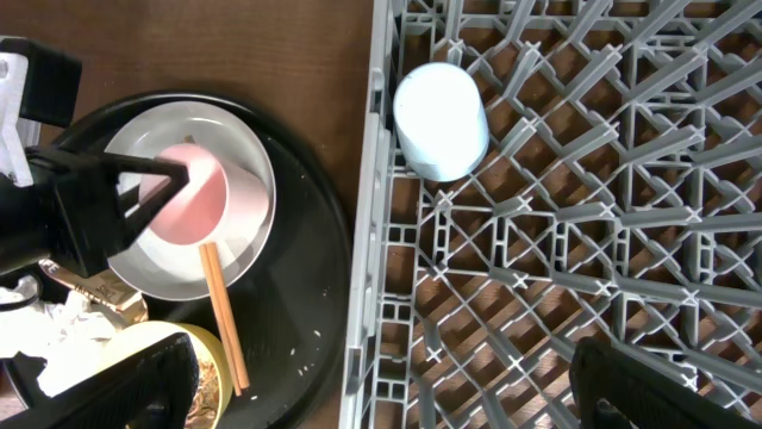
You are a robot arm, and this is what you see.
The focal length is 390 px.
With respect to the gripper, is the round black tray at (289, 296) located on the left or on the right? left
Determine whether the pink cup is within 40 centimeters of the end-effector fingertips. Yep
Along the viewing direction, how far away is the yellow bowl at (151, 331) (centimetres)? Digits only. 33.1
How far the fingers are from the white plate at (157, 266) (centimetres)? Digits only. 35.4
how far ahead along the gripper direction is the round black tray
[centimetres] Digits only. 22.4
